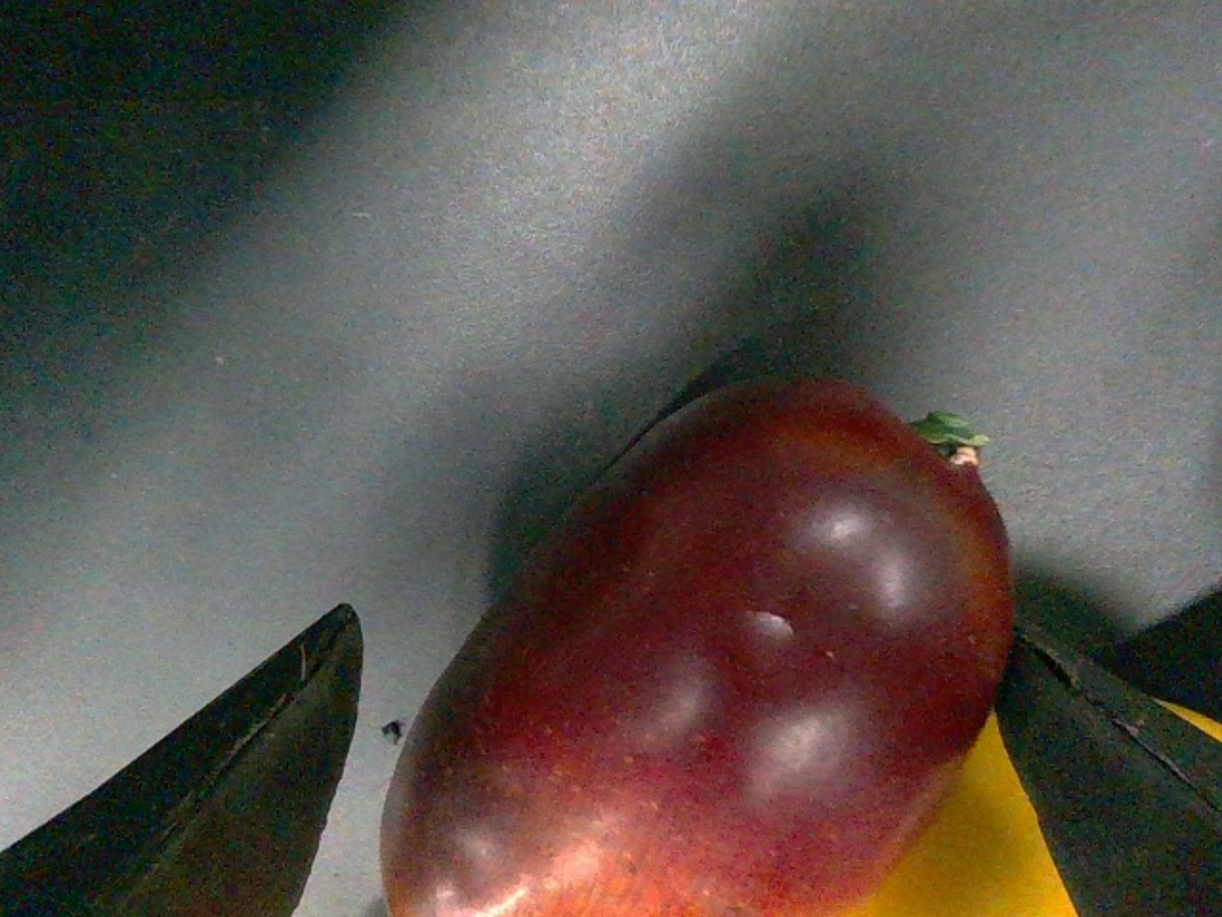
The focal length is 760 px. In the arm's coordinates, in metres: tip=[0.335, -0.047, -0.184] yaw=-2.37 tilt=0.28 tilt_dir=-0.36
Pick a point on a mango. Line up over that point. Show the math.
Mango: pixel (726, 690)
Going straight down, the gripper lands at: (671, 638)
Offset right in the image ≈ 0.006 m
Offset up in the image ≈ 0.004 m
Image right, in the arm's axes = (cos(yaw), sin(yaw)) = (cos(-2.37), sin(-2.37)) = (-0.717, -0.697)
Image up, in the arm's axes = (-sin(yaw), cos(yaw)) = (0.697, -0.717)
Move = offset right · image right + offset up · image up = 0.006 · (-0.717, -0.697) + 0.004 · (0.697, -0.717) = (-0.002, -0.007) m
New position = tip + move = (0.335, -0.047) + (-0.002, -0.007) = (0.333, -0.054) m
Distance to move = √((-0.002)² + (-0.007)²) = 0.007 m
Lined up already (within 0.02 m)? 0.007 < 0.02, so yes
